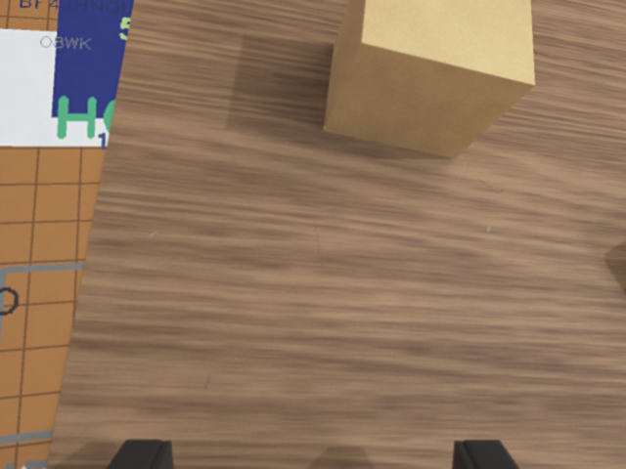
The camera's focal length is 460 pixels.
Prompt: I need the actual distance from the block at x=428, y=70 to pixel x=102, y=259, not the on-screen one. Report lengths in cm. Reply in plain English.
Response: Straight-line distance, the block at x=428, y=70 to pixel x=102, y=259: 10.2 cm.

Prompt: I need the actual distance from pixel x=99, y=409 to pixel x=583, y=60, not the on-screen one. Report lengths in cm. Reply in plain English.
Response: Straight-line distance, pixel x=99, y=409 to pixel x=583, y=60: 21.4 cm.

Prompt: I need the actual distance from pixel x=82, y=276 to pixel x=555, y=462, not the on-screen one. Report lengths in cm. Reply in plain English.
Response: Straight-line distance, pixel x=82, y=276 to pixel x=555, y=462: 14.5 cm.

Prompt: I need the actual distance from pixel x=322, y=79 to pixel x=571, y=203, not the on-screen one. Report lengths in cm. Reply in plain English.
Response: Straight-line distance, pixel x=322, y=79 to pixel x=571, y=203: 9.9 cm.

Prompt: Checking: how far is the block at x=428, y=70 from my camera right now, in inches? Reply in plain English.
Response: The camera is separated from the block at x=428, y=70 by 4.8 in.

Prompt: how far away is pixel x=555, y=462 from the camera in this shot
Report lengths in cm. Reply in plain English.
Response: Pixel x=555, y=462 is at a depth of 13.6 cm.

